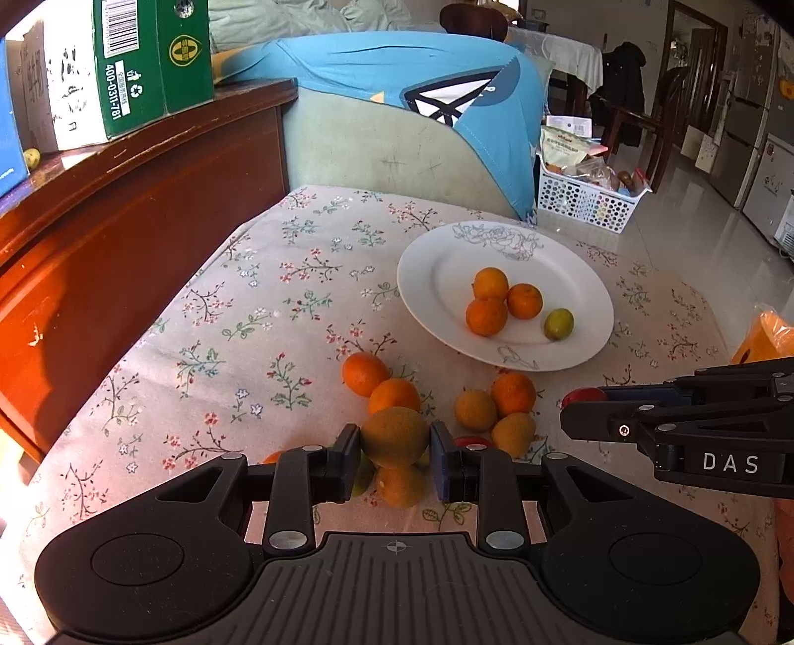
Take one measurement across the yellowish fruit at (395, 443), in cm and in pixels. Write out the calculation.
Actual size ≈ 2.4 cm
Endpoints: (395, 407), (395, 468)
Size in the image = 468 - 407 = 61 px
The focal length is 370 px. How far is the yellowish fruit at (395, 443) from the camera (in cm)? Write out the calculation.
Distance from the camera = focal length × actual size / size in the image = 370 × 2.4 / 61 = 14.6 cm
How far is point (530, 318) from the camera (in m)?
0.293
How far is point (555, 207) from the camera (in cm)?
119.0
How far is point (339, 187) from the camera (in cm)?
45.6
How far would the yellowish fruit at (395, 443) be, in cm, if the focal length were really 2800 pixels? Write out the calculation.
Distance from the camera = focal length × actual size / size in the image = 2800 × 2.4 / 61 = 110.2 cm
